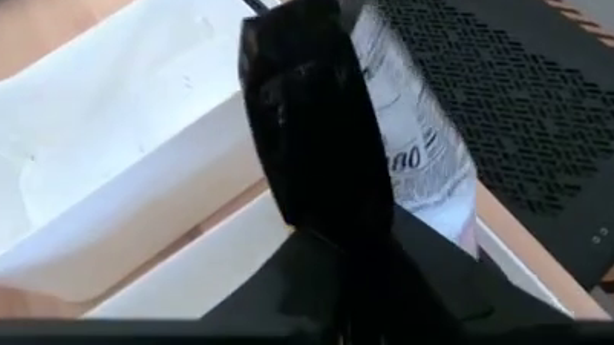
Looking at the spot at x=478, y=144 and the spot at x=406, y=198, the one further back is the spot at x=478, y=144.
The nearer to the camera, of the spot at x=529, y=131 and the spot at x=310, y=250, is the spot at x=310, y=250.
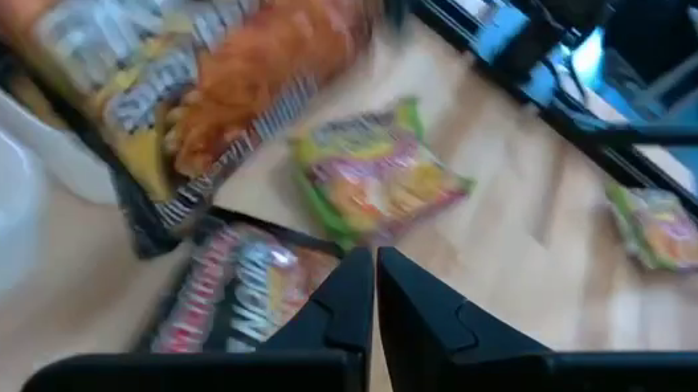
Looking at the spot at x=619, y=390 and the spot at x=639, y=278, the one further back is the spot at x=639, y=278.
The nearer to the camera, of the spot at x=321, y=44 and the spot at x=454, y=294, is the spot at x=454, y=294.
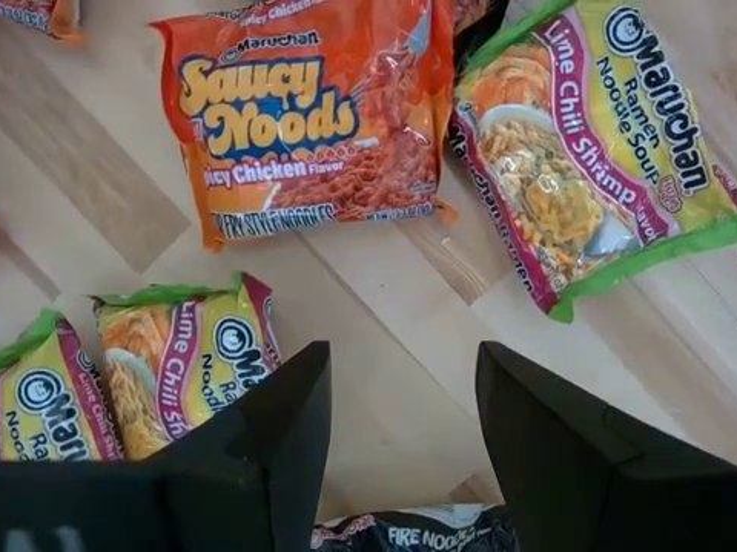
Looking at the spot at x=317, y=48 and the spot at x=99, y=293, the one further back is the spot at x=99, y=293.
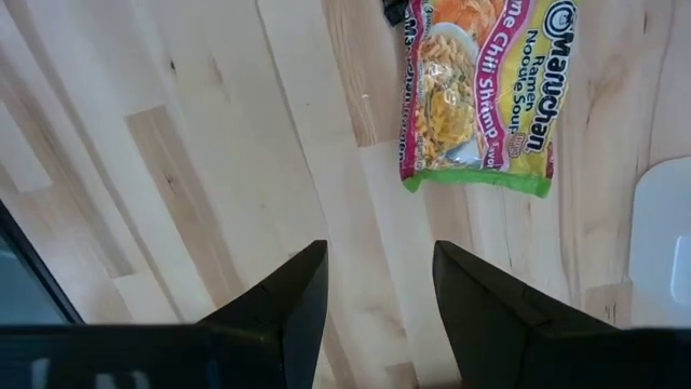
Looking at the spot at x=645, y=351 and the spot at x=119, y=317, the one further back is the spot at x=119, y=317.
